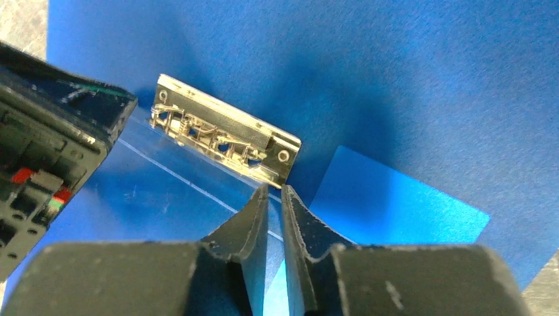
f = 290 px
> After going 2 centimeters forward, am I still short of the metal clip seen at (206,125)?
Yes.
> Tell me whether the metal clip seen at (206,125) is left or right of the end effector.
Left.
